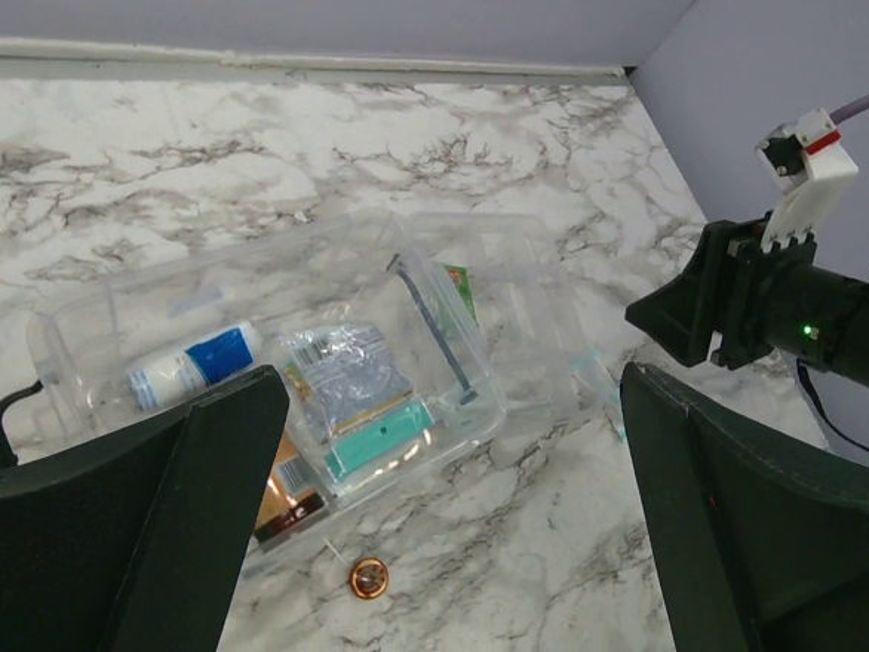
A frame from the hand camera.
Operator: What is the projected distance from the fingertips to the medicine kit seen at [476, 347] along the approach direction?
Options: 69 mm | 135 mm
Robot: 135 mm
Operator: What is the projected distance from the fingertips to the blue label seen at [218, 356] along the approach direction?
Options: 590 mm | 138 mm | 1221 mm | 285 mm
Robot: 138 mm
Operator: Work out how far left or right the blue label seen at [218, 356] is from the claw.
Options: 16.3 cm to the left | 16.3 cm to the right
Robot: 16.3 cm to the left
